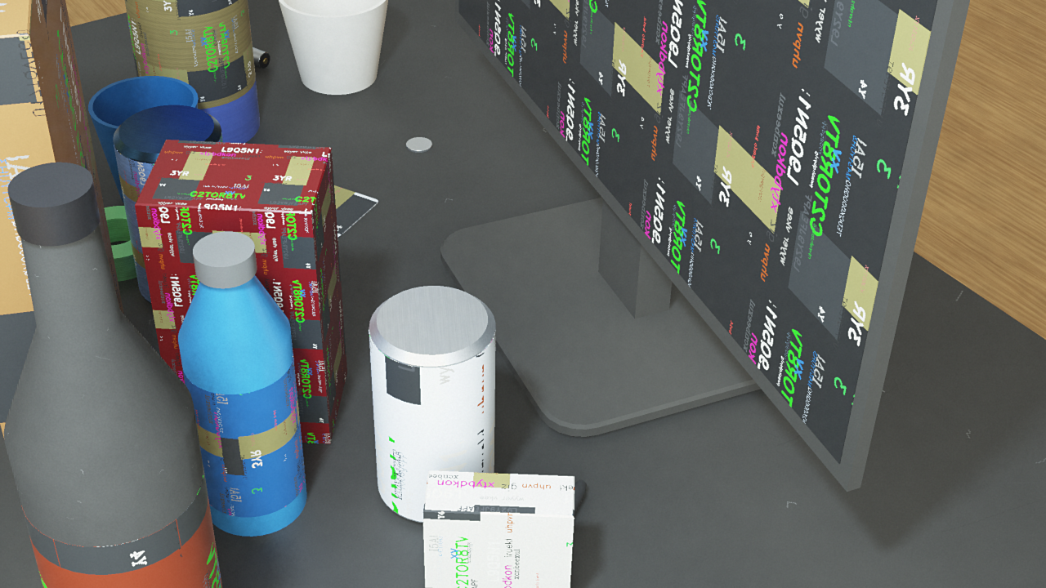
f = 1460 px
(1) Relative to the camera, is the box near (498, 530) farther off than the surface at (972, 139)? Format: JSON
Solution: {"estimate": false}
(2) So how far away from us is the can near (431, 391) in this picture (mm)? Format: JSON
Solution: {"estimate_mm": 748}
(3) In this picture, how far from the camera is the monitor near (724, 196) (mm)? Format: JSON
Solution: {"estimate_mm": 771}
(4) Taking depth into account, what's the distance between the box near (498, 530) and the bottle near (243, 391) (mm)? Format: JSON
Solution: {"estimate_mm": 146}
